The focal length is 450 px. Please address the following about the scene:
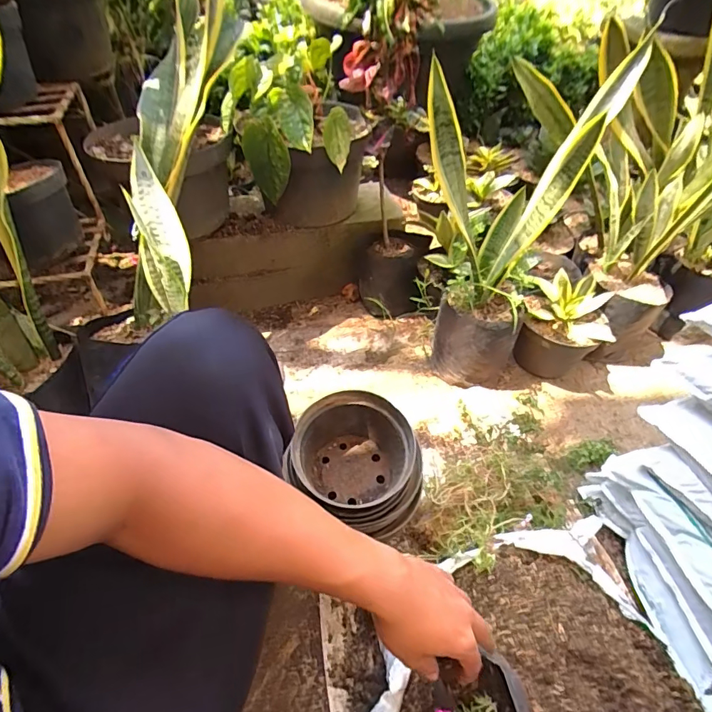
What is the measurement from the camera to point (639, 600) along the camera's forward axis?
0.69 m

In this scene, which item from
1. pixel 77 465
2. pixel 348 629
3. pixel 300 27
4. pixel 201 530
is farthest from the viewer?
pixel 300 27

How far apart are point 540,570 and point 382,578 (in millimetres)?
332

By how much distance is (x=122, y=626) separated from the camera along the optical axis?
34.4cm

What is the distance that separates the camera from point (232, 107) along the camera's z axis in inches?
35.51

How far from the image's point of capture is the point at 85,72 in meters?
0.85

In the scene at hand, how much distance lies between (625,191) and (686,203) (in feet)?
0.40

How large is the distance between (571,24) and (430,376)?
167.8cm

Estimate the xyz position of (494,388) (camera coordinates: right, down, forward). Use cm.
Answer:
(29.0, 6.9, 93.9)

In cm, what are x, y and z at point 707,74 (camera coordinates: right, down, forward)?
(66.0, -52.9, 84.2)

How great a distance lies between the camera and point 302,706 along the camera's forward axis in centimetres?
60.0

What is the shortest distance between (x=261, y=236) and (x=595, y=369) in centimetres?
78.3

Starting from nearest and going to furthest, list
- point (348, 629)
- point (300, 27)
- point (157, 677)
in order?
point (157, 677) < point (348, 629) < point (300, 27)

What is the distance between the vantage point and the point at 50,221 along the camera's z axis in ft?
2.22

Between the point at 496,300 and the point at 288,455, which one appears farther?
the point at 496,300

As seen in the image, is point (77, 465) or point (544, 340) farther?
point (544, 340)

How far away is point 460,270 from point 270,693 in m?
0.80

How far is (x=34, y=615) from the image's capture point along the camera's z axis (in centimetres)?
32.2

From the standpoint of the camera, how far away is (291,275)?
1.07 metres

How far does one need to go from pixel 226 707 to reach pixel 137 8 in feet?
4.01

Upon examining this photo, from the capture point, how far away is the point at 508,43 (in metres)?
1.40

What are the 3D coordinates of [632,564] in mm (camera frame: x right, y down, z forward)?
(425, 320, 690)

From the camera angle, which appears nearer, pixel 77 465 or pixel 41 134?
pixel 77 465
